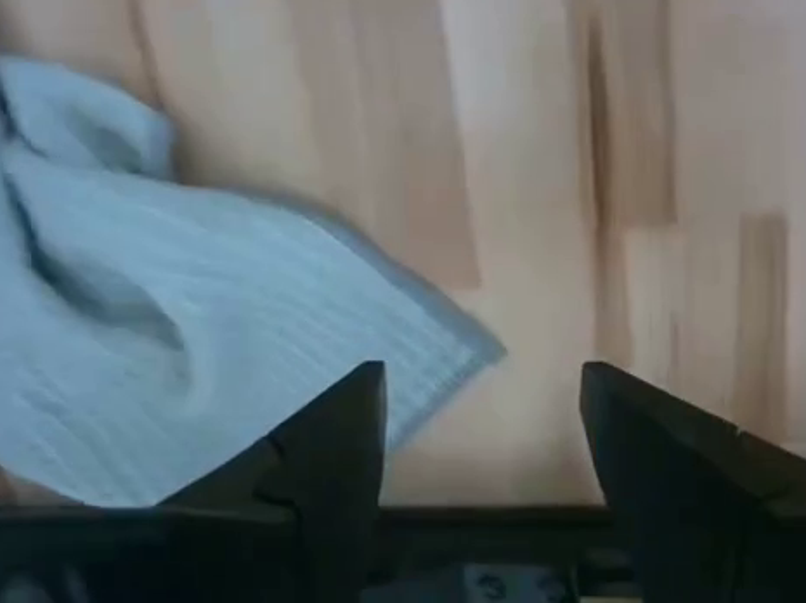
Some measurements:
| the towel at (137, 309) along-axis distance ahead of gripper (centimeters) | 6.3 |
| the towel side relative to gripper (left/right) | left |
